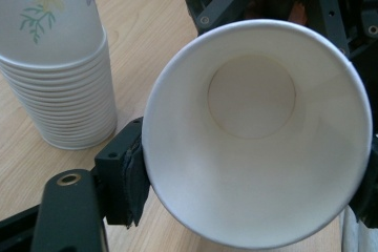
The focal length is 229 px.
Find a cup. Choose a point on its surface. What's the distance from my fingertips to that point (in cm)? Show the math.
Where the fingertips would meet: pixel (235, 130), depth ≈ 11.2 cm
Cup: pixel (255, 130), depth ≈ 15.0 cm
Ahead = object depth - fingertip depth = 15.0 - 11.2 = 3.8 cm
Right of the fingertips ≈ 1.7 cm
Down from the fingertips ≈ 0.1 cm
Total distance = sqrt(ahead^2 + right^2 + down^2) = sqrt(3.8^2 + 1.7^2 + 0.1^2) = 4.2 cm
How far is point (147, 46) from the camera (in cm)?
33.6
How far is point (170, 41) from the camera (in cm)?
35.7
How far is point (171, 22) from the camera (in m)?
0.389
